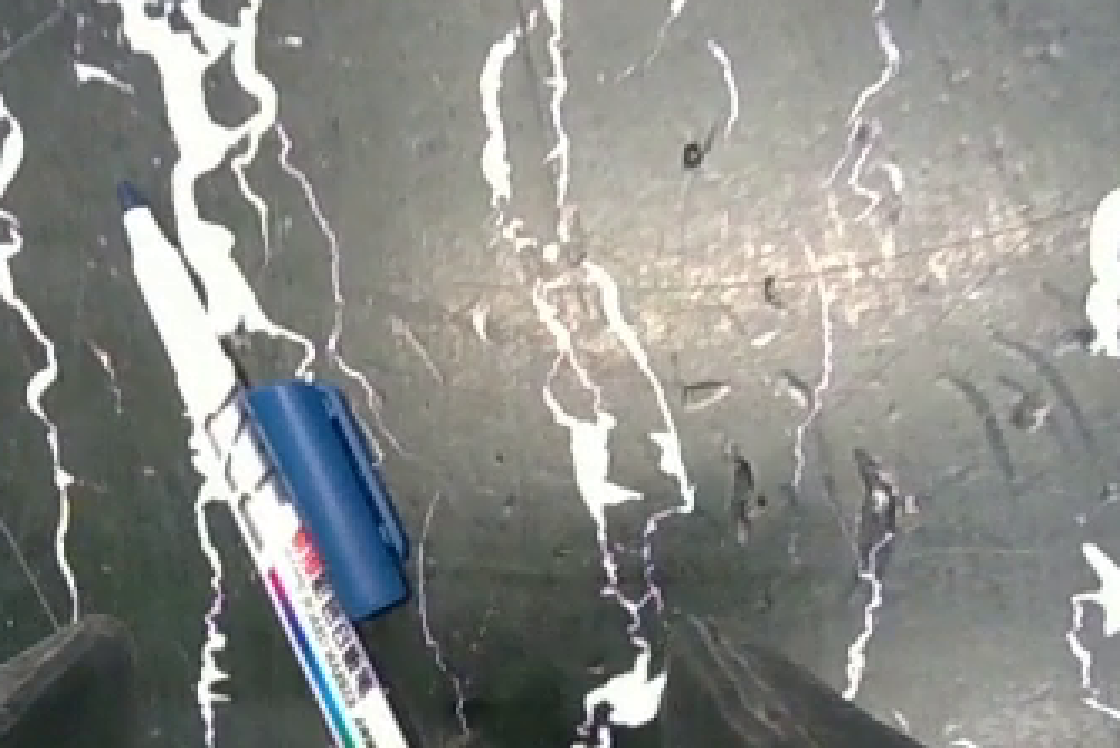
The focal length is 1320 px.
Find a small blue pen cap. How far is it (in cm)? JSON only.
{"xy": [306, 420], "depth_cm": 21.8}
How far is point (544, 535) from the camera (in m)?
0.22
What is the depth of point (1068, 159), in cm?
20.7
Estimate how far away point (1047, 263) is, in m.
0.21
